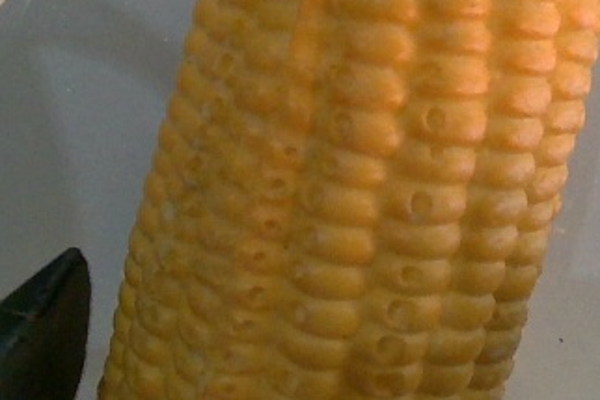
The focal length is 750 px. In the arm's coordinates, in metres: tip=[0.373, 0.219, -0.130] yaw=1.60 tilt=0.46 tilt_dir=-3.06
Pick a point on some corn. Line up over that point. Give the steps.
Corn: pixel (353, 190)
Spot straight below the gripper: (384, 281)
Offset right in the image ≈ -0.006 m
Offset up in the image ≈ 0.017 m
Image right, in the arm's axes = (cos(yaw), sin(yaw)) = (cos(1.60), sin(1.60)) = (-0.029, 1.000)
Image up, in the arm's axes = (-sin(yaw), cos(yaw)) = (-1.000, -0.029)
Move = offset right × image right + offset up × image up = -0.006 × (-0.029, 1.000) + 0.017 × (-1.000, -0.029) = (-0.017, -0.006) m
Goal = tip + move = (0.373, 0.219) + (-0.017, -0.006) = (0.356, 0.213) m
Distance to move = √((-0.017)² + (-0.006)²) = 0.018 m
Lined up already (within 0.02 m)? 0.018 < 0.02, so yes
